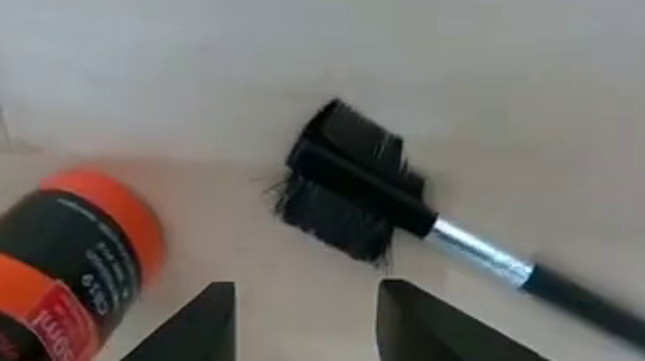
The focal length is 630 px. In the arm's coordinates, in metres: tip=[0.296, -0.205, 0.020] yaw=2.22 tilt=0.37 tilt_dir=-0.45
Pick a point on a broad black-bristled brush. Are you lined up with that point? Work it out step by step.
Broad black-bristled brush: pixel (350, 192)
Spot straight below the gripper: (348, 245)
Offset right in the picture ≈ 0.000 m
Offset up in the picture ≈ 0.013 m
Picture right, in the arm's axes = (cos(yaw), sin(yaw)) = (cos(2.22), sin(2.22)) = (-0.605, 0.797)
Picture up, in the arm's axes = (-sin(yaw), cos(yaw)) = (-0.797, -0.605)
Move = offset right × picture right + offset up × picture up = 0.000 × (-0.605, 0.797) + 0.013 × (-0.797, -0.605) = (-0.010, -0.008) m
Target = tip + move = (0.296, -0.205) + (-0.010, -0.008) = (0.286, -0.213) m
Length of the move = √((-0.010)² + (-0.008)²) = 0.013 m
Lined up (within 0.02 m)? 0.013 < 0.02, so yes
